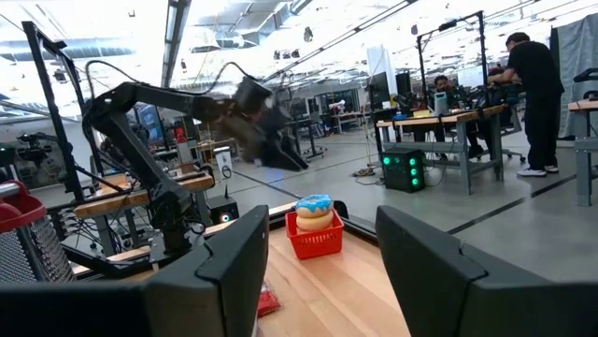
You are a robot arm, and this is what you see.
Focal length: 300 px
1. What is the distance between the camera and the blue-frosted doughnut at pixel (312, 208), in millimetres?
About 629mm.
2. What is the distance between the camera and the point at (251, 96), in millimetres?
About 651mm.
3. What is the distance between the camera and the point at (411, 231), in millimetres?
About 82mm.
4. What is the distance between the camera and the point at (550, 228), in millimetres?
About 2053mm.
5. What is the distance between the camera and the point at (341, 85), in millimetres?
About 5551mm.
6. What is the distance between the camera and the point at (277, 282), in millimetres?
About 531mm.
